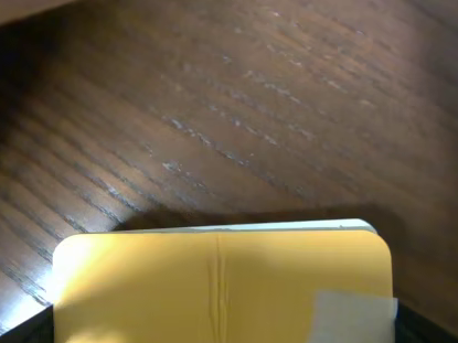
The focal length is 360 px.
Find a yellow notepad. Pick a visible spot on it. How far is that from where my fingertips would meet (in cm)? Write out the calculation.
Where the fingertips would meet: at (227, 328), depth ≈ 9.5 cm
Yellow notepad: at (237, 313), depth ≈ 8.4 cm
Forward = object depth − fingertip depth = 8.4 − 9.5 = -1.1 cm
Right of the fingertips ≈ 0.2 cm
Down from the fingertips ≈ -0.7 cm
Straight-line distance = √(forward² + right² + down²) = √((-1.1)² + 0.2² + (-0.7)²) = 1.3 cm
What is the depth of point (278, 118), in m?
0.103
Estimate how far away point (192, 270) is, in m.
0.086
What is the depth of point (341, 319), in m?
0.084
